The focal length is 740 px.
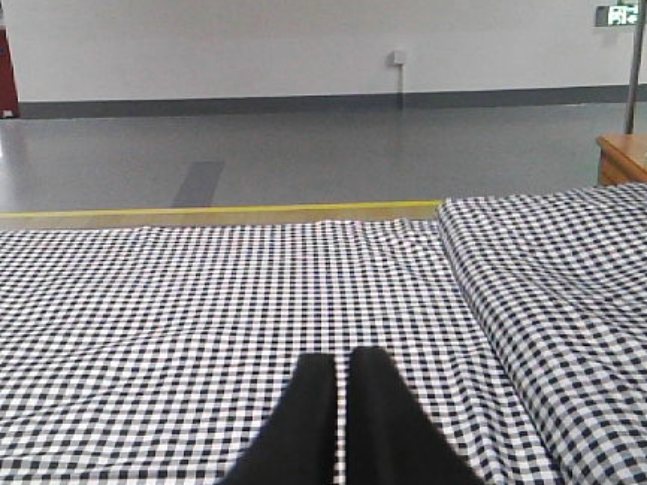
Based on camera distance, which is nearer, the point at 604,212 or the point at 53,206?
the point at 604,212

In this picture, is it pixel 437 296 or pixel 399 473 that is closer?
pixel 399 473

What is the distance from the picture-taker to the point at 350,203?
9.790ft

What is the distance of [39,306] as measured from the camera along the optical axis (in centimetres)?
120.8

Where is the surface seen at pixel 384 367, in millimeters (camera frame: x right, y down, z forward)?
(9, 18, 109)

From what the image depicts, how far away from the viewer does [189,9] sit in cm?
422.0

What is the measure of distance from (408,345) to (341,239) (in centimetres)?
40.9

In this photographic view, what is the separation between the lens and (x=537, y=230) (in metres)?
1.23

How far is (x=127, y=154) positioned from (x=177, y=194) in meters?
0.74

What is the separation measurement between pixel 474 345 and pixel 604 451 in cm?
31.5

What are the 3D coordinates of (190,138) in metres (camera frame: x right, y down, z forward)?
(-0.713, -0.561, 3.986)

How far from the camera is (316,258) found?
4.330ft

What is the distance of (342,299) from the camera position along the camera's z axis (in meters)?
1.17

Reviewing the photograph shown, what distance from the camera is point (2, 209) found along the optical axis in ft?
10.10

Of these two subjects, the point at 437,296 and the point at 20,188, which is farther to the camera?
the point at 20,188

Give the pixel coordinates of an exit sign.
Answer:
(619, 18)

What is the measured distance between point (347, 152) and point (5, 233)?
2291 millimetres

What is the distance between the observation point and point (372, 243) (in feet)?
4.52

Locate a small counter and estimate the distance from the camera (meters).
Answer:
[632,157], 1.819 meters
